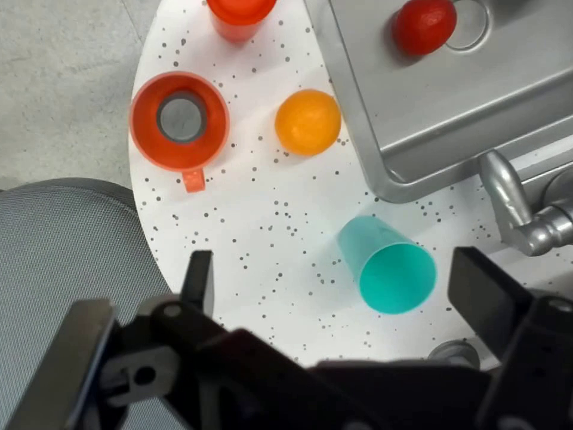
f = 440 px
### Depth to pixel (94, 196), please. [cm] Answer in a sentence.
The depth of pixel (94, 196) is 40.3cm.

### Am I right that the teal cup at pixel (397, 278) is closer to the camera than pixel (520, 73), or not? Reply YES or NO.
YES

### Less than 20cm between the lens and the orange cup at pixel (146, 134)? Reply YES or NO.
NO

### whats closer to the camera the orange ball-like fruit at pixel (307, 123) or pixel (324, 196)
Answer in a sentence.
The nearer to the camera, of the orange ball-like fruit at pixel (307, 123) and pixel (324, 196), is the orange ball-like fruit at pixel (307, 123).

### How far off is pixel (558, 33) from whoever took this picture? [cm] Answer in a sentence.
In camera coordinates, pixel (558, 33) has a depth of 37.0cm.

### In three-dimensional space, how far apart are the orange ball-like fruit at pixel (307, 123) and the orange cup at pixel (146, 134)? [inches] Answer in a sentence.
Going straight from the orange ball-like fruit at pixel (307, 123) to the orange cup at pixel (146, 134) covers 3.8in.

